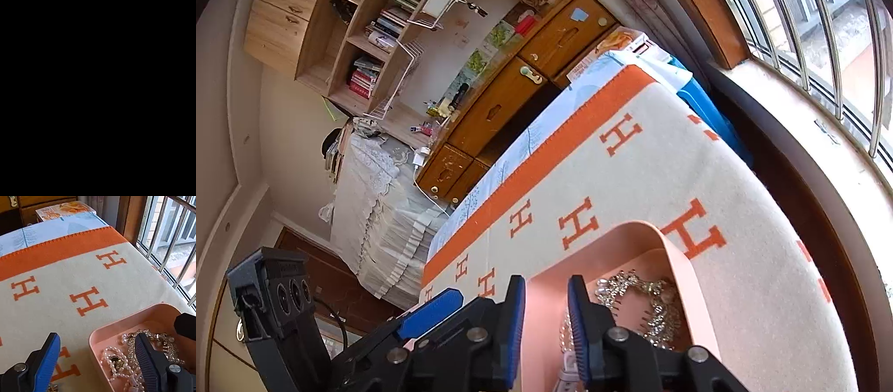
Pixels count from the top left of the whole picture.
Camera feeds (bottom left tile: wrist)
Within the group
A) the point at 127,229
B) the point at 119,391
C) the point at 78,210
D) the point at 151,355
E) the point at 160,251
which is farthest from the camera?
the point at 160,251

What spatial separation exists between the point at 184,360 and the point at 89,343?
0.451 ft

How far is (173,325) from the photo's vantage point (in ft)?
0.70

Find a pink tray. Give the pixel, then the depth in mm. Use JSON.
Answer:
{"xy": [162, 308], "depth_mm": 211}

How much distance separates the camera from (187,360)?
0.622ft

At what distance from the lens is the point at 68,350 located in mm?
208

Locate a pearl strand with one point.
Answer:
(117, 370)

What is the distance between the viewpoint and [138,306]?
256 mm

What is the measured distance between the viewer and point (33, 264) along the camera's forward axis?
0.30 meters

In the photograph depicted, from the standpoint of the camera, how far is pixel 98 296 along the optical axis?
264 millimetres

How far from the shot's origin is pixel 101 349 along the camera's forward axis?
0.680ft

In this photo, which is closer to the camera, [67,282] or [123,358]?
[123,358]

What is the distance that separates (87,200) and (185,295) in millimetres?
769

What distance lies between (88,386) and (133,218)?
81.9cm

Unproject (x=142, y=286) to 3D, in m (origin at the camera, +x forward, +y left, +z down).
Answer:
(0.283, -0.080, -0.014)

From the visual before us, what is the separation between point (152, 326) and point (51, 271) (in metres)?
0.20

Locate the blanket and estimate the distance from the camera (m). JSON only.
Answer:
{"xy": [4, 307], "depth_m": 0.239}

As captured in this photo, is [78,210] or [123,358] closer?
[123,358]

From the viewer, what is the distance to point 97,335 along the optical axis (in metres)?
0.19

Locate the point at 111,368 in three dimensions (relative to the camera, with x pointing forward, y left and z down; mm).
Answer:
(189, -17, 93)
